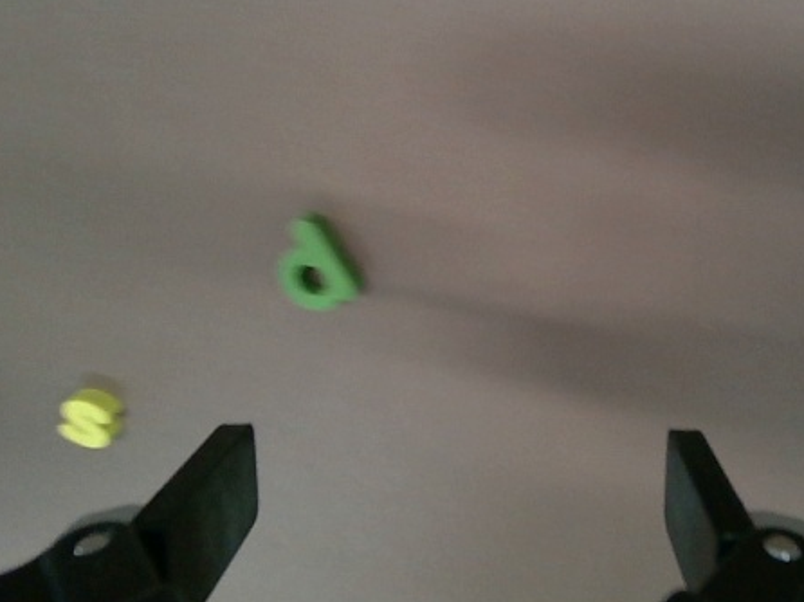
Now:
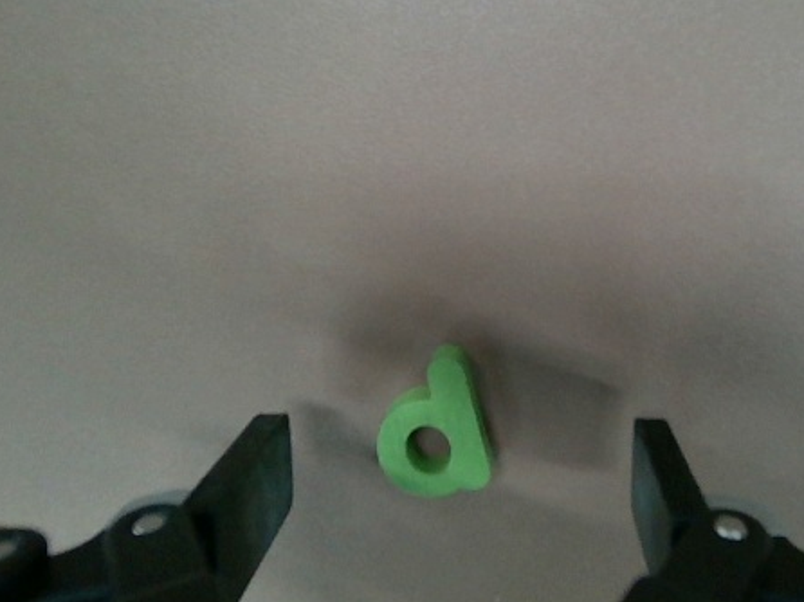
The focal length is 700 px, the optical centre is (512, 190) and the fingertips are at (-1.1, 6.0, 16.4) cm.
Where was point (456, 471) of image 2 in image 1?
[337, 292]
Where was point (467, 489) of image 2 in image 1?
[350, 301]
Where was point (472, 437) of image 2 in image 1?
[341, 271]
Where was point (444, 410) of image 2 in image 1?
[316, 255]
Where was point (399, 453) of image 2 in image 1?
[296, 286]
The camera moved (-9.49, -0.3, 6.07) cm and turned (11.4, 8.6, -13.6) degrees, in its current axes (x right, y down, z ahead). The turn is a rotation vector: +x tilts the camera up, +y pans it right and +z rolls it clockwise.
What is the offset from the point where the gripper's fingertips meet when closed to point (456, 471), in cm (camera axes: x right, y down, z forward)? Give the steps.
Same point in image 1: (337, 292)
Lens distortion: small
With the camera's turn undone = (337, 292) rotated by (-11.4, -8.6, 13.6) degrees = (171, 386)
Disparity in x = 171 - 456 = -285 px
Pixels from centre = 171 - 512 = -341 px
Depth = (focal length × move right - pixels from centre × move ahead) / disparity = (700 × (-9.49) - (-341) × 6.07) / (-285) = (-6643 - (-2069.87)) / (-285) = -4573.13 / (-285) = 16.0 cm
Right of the camera = (x - centre x) × depth / focal length = (456 - 512) × 16.0 / 700 = -1.3 cm
Down from the camera = (y - centre y) × depth / focal length = (471 - 190) × 16.0 / 700 = 6.4 cm
From the fingertips = (right, down, depth) - fingertips = (-1.3, 6.4, 16.0) - (-1.1, 6.0, 16.4) = (-0.2, 0.4, -0.4) cm
Between the fingers? yes
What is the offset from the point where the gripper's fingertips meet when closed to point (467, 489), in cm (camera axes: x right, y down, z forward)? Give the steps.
Same point in image 1: (350, 301)
Lens distortion: small
With the camera's turn undone = (350, 301) rotated by (-11.4, -8.6, 13.6) degrees = (182, 399)
Disparity in x = 182 - 467 = -285 px
Pixels from centre = 182 - 512 = -330 px
Depth = (focal length × move right - pixels from centre × move ahead) / disparity = (700 × (-9.49) - (-330) × 6.07) / (-285) = (-6643 - (-2003.1)) / (-285) = -4639.9 / (-285) = 16.3 cm
Right of the camera = (x - centre x) × depth / focal length = (467 - 512) × 16.3 / 700 = -1.0 cm
Down from the camera = (y - centre y) × depth / focal length = (489 - 190) × 16.3 / 700 = 7.0 cm
From the fingertips = (right, down, depth) - fingertips = (-1.0, 7.0, 16.3) - (-1.1, 6.0, 16.4) = (0.1, 1.0, -0.1) cm
Between the fingers? maybe
